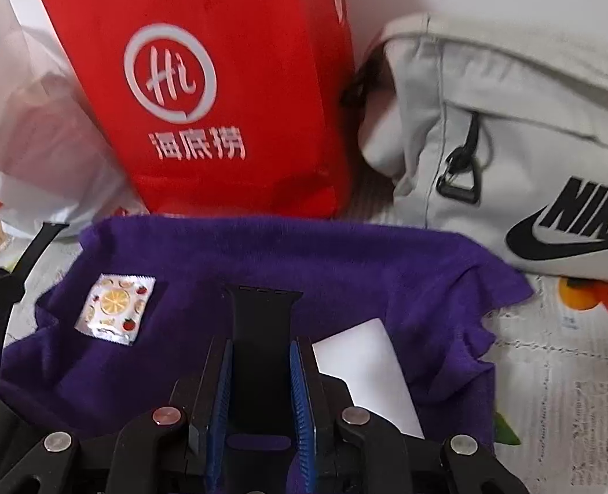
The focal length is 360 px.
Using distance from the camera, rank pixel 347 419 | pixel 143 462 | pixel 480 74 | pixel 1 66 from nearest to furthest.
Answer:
pixel 143 462 → pixel 347 419 → pixel 480 74 → pixel 1 66

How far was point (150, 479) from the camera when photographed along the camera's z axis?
50 millimetres

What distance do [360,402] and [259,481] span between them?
91 millimetres

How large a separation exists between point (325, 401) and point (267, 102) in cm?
21.0

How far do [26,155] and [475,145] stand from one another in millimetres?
395

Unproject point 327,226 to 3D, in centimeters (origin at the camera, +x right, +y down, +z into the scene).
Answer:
(1.8, -1.5, 26.9)

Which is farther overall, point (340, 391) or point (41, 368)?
point (41, 368)

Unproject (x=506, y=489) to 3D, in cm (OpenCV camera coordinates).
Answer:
(4.2, 4.7, 5.0)

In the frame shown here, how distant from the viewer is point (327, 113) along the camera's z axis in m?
0.243

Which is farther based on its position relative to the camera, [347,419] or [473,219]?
[473,219]

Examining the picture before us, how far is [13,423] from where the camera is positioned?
148 millimetres

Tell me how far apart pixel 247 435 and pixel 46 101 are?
1.242 ft

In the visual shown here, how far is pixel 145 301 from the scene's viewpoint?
0.898 ft

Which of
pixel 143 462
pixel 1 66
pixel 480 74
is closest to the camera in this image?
pixel 143 462

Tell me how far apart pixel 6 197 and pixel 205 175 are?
23.0 cm

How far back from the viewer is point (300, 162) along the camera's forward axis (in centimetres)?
26.7

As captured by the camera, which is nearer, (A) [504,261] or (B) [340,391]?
(B) [340,391]

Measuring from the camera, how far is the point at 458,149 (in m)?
0.222

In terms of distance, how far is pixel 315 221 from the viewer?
0.893 ft

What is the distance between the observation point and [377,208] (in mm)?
328

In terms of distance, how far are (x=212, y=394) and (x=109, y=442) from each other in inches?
1.12

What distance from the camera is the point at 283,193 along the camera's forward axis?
0.960ft

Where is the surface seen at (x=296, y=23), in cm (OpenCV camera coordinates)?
(-0.1, -13.8, 19.1)
